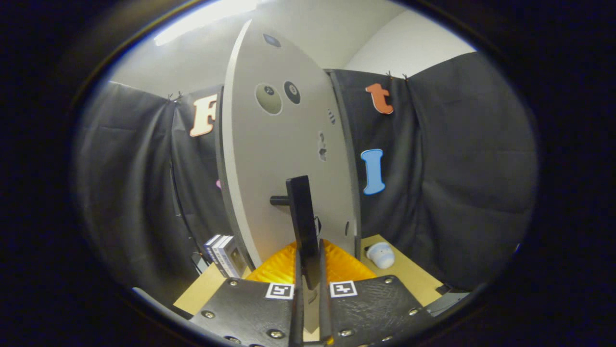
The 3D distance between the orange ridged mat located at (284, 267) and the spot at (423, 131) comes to 577 millimeters.
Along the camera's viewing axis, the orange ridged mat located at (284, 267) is 90 millimeters out.
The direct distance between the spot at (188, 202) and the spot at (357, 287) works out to 846 millimeters.
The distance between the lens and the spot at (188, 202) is 611 millimeters.
